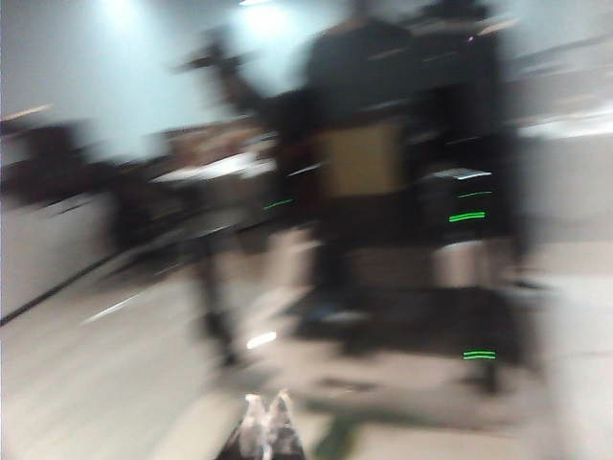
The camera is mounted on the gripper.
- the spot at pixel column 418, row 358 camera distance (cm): 100.7
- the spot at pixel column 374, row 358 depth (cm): 103.1
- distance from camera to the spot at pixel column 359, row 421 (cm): 90.5
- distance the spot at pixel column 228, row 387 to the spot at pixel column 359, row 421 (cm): 33.0
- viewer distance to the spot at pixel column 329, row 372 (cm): 101.6
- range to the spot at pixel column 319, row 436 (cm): 88.1
